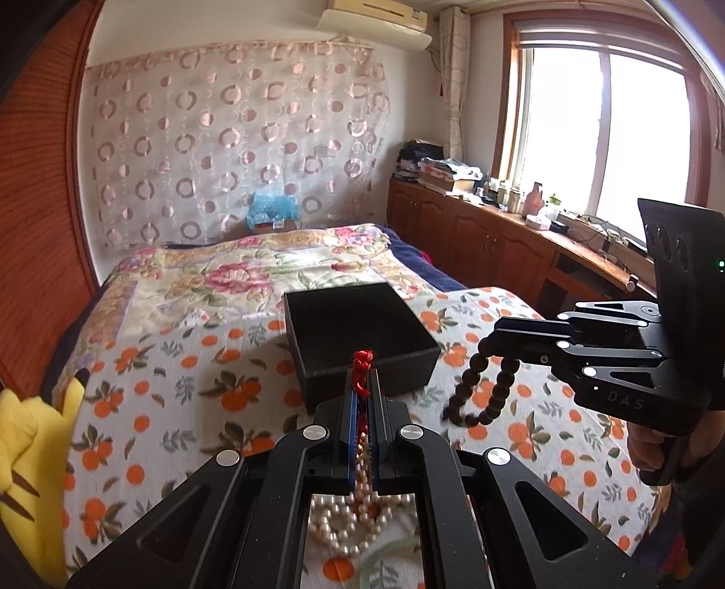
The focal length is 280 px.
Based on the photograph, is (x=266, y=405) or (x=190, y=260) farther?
(x=190, y=260)

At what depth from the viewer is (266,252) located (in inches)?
48.10

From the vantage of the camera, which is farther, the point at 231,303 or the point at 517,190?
the point at 517,190

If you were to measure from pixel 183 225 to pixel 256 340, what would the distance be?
1890 millimetres

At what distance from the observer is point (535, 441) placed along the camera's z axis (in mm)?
222

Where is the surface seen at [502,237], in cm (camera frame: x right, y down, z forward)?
(77.1, -39.0, 135.9)

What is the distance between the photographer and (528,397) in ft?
0.899

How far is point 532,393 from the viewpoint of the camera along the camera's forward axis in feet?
0.917

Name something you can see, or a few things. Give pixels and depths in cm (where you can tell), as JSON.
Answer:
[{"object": "open black box", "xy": [399, 376], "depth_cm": 25.0}, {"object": "yellow plush toy", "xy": [23, 453]}, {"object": "red cord bracelet", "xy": [363, 363]}, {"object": "pale green bangle", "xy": [385, 571]}]

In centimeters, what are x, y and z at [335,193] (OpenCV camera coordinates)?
(-21.1, -89.6, 203.8)

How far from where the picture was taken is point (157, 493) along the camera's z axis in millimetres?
143

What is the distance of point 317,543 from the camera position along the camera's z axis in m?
0.144

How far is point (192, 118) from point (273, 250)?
123.6cm

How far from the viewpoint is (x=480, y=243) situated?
151.3cm

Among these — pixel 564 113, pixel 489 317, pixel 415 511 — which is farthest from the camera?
pixel 564 113

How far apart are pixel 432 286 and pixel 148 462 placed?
1.044 meters

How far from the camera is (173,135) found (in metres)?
1.281

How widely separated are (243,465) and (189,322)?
801 mm
